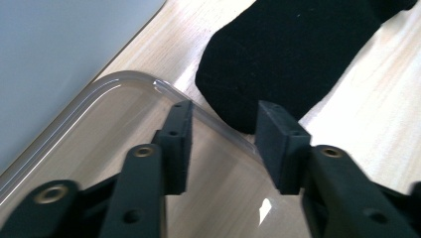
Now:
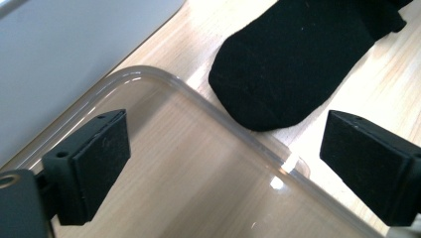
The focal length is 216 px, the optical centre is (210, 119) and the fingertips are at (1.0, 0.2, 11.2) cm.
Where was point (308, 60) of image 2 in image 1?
[305, 50]
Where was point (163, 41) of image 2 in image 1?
[148, 41]
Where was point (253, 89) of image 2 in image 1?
[244, 89]
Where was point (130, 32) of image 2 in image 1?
[111, 38]
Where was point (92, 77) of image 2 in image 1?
[74, 88]
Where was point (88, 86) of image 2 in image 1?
[71, 97]
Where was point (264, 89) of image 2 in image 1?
[256, 87]
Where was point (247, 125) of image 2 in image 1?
[239, 128]
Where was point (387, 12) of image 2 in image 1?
out of view
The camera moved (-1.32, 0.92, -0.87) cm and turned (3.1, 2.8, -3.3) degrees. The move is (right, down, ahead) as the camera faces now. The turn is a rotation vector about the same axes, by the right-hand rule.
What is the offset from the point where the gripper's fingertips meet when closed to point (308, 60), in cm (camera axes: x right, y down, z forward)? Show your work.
Match in image 1: (305, 50)
Lens distortion: small
With the camera's turn undone = (305, 50) rotated by (-3.1, -2.8, 3.3) degrees = (295, 69)
Shift in x = 295 - 308 = -13 px
Pixels from centre = 295 - 210 = 85 px
Depth = (focal length · move right - pixels from centre · move ahead) / shift = (216 · (-1.32) - 85 · (-0.87)) / (-13) = (-285.12 - (-73.95)) / (-13) = -211.17 / (-13) = 16.2 cm
Right of the camera = (x - centre x) · depth / focal length = (308 - 210) · 16.2 / 216 = 7.3 cm
Down from the camera = (y - centre y) · depth / focal length = (60 - 119) · 16.2 / 216 = -4.4 cm
Offset = (right, down, depth) - fingertips = (7.3, -4.4, 16.2) - (1.0, 0.2, 11.2) = (6.3, -4.6, 5.0) cm
Would the fingertips close on that exact spot? no
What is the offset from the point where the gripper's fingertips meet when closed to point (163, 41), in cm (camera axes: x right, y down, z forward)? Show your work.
Match in image 1: (148, 41)
Lens distortion: small
With the camera's turn undone = (148, 41) rotated by (-3.1, -2.8, 3.3) degrees = (142, 49)
Shift in x = 142 - 163 = -21 px
Pixels from centre = 142 - 210 = -68 px
Depth = (focal length · move right - pixels from centre · move ahead) / shift = (216 · (-1.32) - (-68) · (-0.87)) / (-21) = (-285.12 - 59.16) / (-21) = -344.28 / (-21) = 16.4 cm
Right of the camera = (x - centre x) · depth / focal length = (163 - 210) · 16.4 / 216 = -3.6 cm
Down from the camera = (y - centre y) · depth / focal length = (41 - 119) · 16.4 / 216 = -5.9 cm
Offset = (right, down, depth) - fingertips = (-3.6, -5.9, 16.4) - (1.0, 0.2, 11.2) = (-4.6, -6.1, 5.2) cm
Would the fingertips close on that exact spot? no
